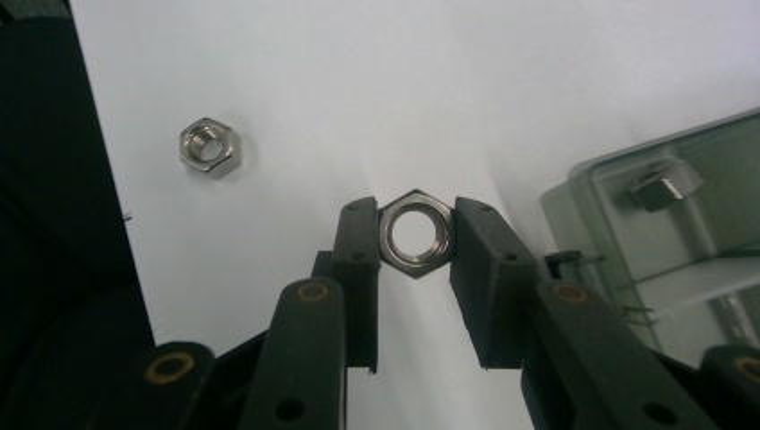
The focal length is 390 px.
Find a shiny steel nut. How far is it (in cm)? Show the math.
Location: (210, 142)
Opposite edges: (199, 171), (223, 123)
Size in pixels = √((223 − 199)² + (171 − 123)²) = 54 px
Actual size ≈ 2.1 cm
Distance from the camera = focal length × actual size ÷ size in pixels = 390 × 2.1 ÷ 54 = 15.2 cm
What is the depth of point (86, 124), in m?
0.259
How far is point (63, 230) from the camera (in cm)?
25.4
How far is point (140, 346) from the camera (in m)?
0.249
